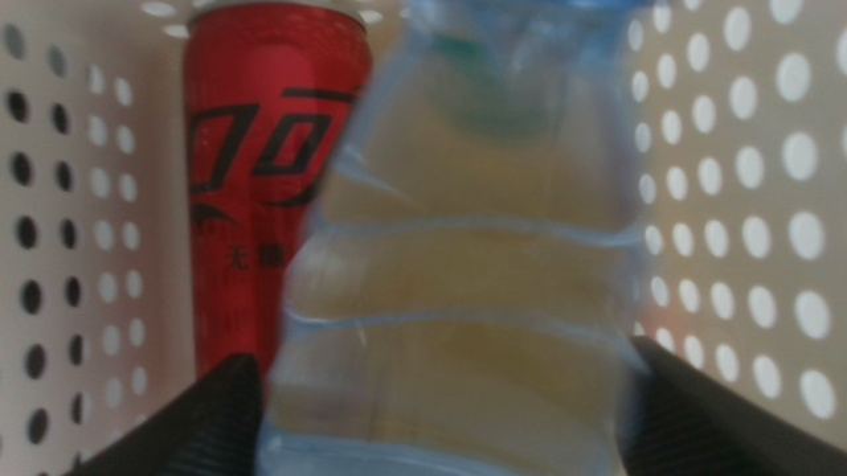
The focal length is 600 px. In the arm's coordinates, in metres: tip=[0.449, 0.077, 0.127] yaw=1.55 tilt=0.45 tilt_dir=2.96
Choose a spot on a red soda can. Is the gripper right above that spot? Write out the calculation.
Red soda can: pixel (265, 172)
Where the gripper would land: (427, 361)
Gap right in the image ≈ -0.048 m
Gap up in the image ≈ 0.058 m
Image right, in the arm's axes = (cos(yaw), sin(yaw)) = (cos(1.55), sin(1.55)) = (0.021, 1.000)
Image up, in the arm's axes = (-sin(yaw), cos(yaw)) = (-1.000, 0.021)
Move = gap right × image right + gap up × image up = -0.048 × (0.021, 1.000) + 0.058 × (-1.000, 0.021) = (-0.059, -0.047) m
Target = tip + move = (0.449, 0.077) + (-0.059, -0.047) = (0.390, 0.030) m
Distance to move = √((-0.059)² + (-0.047)²) = 0.075 m
Lined up (within 0.02 m)? 0.075 ≥ 0.02, so no
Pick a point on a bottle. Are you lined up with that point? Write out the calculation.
Bottle: pixel (450, 304)
Where the gripper would land: (427, 361)
Gap right in the image ≈ 0.009 m
Gap up in the image ≈ 0.015 m
Image right, in the arm's axes = (cos(yaw), sin(yaw)) = (cos(1.55), sin(1.55)) = (0.021, 1.000)
Image up, in the arm's axes = (-sin(yaw), cos(yaw)) = (-1.000, 0.021)
Move = gap right × image right + gap up × image up = 0.009 × (0.021, 1.000) + 0.015 × (-1.000, 0.021) = (-0.015, 0.009) m
Target = tip + move = (0.449, 0.077) + (-0.015, 0.009) = (0.434, 0.086) m
Distance to move = √((-0.015)² + 0.009²) = 0.017 m
Lined up (within 0.02 m)? 0.017 < 0.02, so yes
